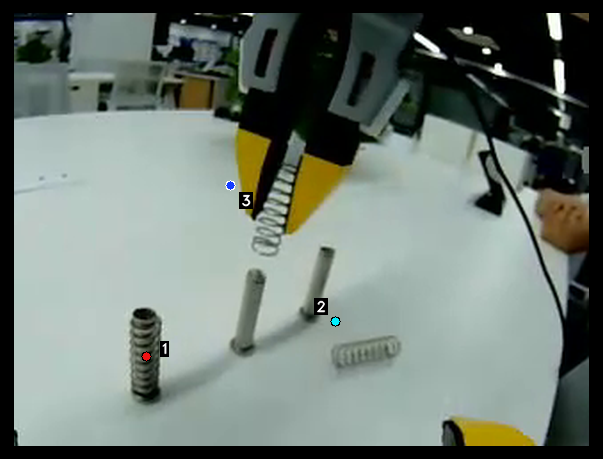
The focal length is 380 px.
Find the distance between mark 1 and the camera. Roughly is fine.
7 in.
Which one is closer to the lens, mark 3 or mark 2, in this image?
Mark 2.
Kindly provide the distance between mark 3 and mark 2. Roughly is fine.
13 in.
